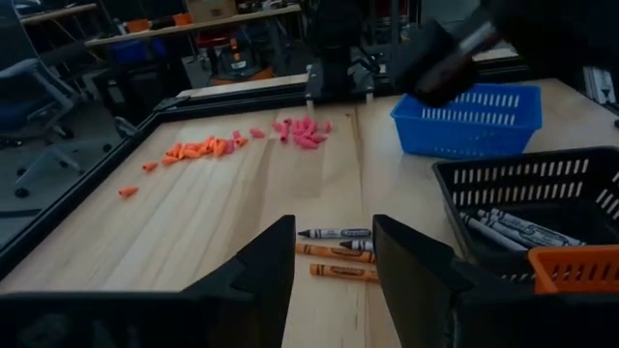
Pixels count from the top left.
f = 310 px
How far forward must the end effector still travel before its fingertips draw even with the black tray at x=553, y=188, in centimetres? 17.1
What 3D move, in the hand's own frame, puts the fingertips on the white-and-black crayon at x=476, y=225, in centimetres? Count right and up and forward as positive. [13.5, -8.0, 14.9]
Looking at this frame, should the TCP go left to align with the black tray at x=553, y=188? no
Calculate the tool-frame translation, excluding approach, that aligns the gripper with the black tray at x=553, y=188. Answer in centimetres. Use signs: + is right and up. [21.3, -5.2]
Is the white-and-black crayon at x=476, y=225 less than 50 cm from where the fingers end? yes
